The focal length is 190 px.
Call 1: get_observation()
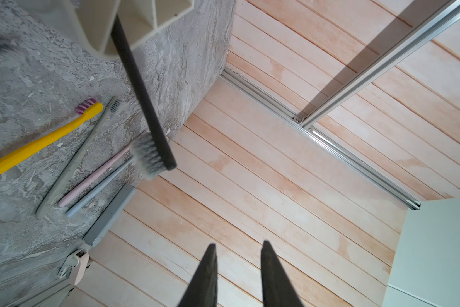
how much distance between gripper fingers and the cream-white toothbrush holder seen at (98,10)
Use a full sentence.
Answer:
The gap between the jaw tips and the cream-white toothbrush holder seen at (98,10) is about 115 millimetres.
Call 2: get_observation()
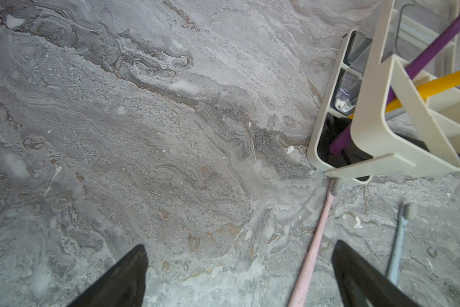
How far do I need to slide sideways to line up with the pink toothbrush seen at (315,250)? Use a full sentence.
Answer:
The lateral offset of the pink toothbrush seen at (315,250) from the gripper fingertips is 86 millimetres to the right.
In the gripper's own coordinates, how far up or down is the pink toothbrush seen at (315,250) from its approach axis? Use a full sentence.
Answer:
The TCP, moving up or down in the tool frame to center on the pink toothbrush seen at (315,250), needs to go 109 millimetres down.
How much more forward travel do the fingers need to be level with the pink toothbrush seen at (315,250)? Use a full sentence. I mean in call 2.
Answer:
Only counting the approach direction, the pink toothbrush seen at (315,250) is forward of the fingertip plane by 76 millimetres.
